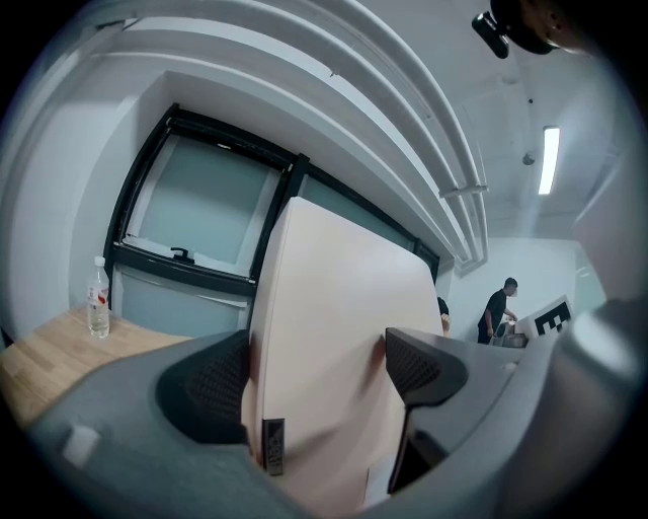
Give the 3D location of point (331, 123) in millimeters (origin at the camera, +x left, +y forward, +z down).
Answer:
(-46, 723, -784)

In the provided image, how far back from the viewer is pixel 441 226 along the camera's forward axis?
1598mm

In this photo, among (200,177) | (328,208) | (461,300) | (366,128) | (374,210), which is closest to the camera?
(200,177)

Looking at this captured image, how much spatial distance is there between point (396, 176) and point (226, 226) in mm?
1267

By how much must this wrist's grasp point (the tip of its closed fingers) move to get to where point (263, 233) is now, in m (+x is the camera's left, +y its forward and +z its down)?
(0.366, 0.763, -0.195)

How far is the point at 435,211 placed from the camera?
1398 mm

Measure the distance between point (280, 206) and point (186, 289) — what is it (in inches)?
28.56

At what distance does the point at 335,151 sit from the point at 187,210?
919 mm

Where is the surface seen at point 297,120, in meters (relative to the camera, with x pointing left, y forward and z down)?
(0.136, 0.622, -0.704)

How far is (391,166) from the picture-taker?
40.35 inches

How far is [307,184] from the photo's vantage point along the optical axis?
1.048 meters

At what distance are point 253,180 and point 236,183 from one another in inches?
4.27

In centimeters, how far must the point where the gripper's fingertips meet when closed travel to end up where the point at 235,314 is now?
96.0

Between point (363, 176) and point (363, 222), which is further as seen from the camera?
point (363, 222)

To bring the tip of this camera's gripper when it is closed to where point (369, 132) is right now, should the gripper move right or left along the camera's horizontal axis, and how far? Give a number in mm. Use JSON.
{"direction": "right", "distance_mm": 286}

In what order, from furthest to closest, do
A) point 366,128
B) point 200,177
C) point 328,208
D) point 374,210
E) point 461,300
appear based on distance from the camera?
point 461,300 > point 374,210 > point 328,208 > point 366,128 > point 200,177

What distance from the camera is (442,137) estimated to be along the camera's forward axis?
2.159ft

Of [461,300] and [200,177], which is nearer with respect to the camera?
[200,177]

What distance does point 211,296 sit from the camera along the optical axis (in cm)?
75.3

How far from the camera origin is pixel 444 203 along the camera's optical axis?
4.210 ft

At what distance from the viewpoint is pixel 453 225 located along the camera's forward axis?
5.153 ft

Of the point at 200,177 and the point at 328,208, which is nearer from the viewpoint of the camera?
the point at 200,177

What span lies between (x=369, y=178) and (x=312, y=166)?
0.409m

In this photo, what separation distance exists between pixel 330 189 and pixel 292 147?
16.95 inches

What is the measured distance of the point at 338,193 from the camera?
3.905 ft

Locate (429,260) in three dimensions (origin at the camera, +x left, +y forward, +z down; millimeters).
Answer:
(-1678, 2139, 42)

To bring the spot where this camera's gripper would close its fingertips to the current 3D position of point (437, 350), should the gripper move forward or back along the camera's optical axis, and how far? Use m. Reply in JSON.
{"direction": "back", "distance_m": 0.064}
